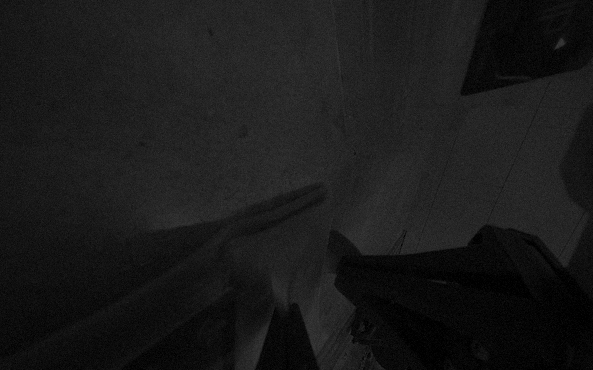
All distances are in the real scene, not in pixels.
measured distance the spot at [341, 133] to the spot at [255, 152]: 68 mm.
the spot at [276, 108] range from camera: 76 mm.
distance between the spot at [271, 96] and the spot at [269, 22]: 20 mm.
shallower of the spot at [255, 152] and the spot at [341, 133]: The spot at [255, 152].
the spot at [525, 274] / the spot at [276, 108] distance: 129 mm.
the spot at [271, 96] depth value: 72 mm.
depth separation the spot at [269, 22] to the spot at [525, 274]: 30 mm.
